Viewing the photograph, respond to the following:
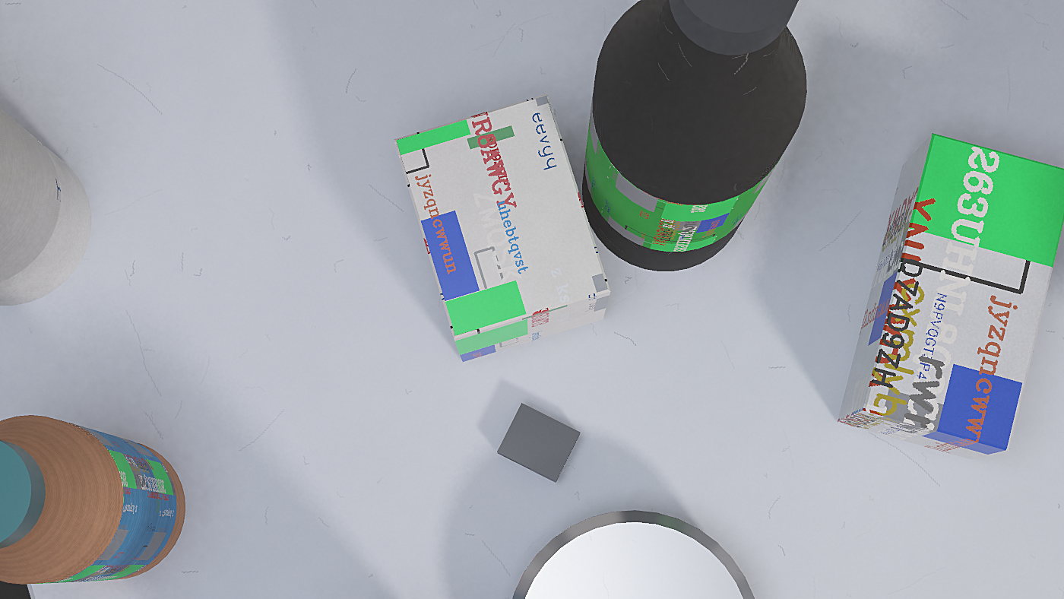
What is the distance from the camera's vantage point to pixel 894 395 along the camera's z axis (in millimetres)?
548

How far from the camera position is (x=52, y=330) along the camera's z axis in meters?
0.601

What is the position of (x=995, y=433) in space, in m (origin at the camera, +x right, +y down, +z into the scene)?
(0.151, 0.044, 0.546)

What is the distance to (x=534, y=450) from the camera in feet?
1.917

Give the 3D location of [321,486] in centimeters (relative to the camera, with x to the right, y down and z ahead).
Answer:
(-7.5, 6.6, 59.3)

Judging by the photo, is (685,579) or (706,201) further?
(685,579)

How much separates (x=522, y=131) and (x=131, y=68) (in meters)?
0.164

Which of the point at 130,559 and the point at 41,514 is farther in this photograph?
the point at 130,559

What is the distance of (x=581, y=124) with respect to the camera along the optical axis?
61.3 cm

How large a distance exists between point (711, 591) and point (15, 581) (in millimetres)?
220

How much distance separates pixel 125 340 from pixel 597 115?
217mm

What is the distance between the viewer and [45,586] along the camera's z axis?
23.13 inches

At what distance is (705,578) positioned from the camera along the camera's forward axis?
1.813ft

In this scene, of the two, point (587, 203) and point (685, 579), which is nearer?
point (685, 579)

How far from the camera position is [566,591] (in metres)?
0.552

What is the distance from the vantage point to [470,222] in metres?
0.541

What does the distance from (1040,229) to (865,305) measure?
7.2 centimetres
